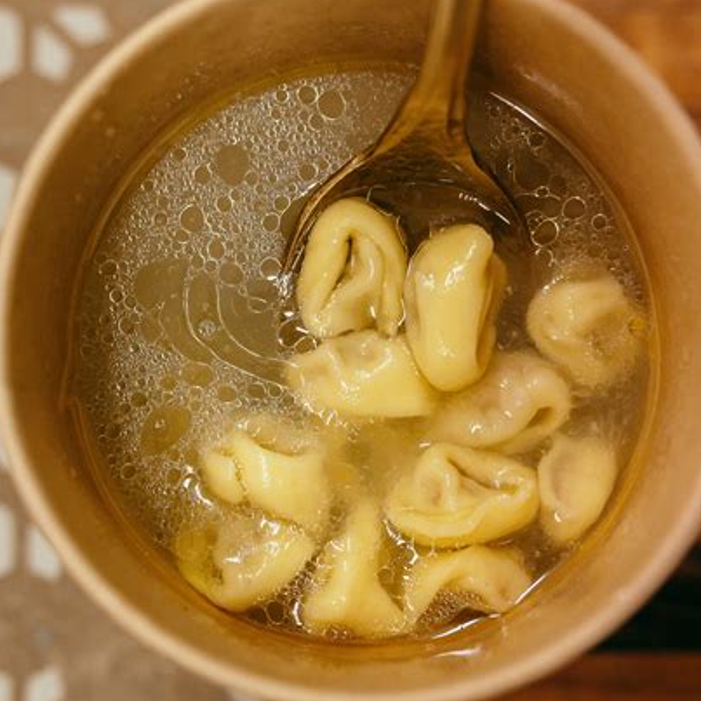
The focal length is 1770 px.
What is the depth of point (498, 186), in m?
0.285
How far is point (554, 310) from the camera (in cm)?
28.8
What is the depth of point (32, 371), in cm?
26.3
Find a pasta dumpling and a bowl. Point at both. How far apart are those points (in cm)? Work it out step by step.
Pasta dumpling: pixel (453, 305), depth ≈ 28.1 cm
Bowl: pixel (514, 68), depth ≈ 27.3 cm
Offset in the image plane ≈ 3.7 cm
Depth offset = 28.1 − 27.3 = 0.8 cm
Total distance = √(offset in the image plane² + depth offset²) = √(3.7² + 0.8²) = 3.8 cm
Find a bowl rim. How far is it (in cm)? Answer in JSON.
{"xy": [496, 672], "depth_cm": 24.9}
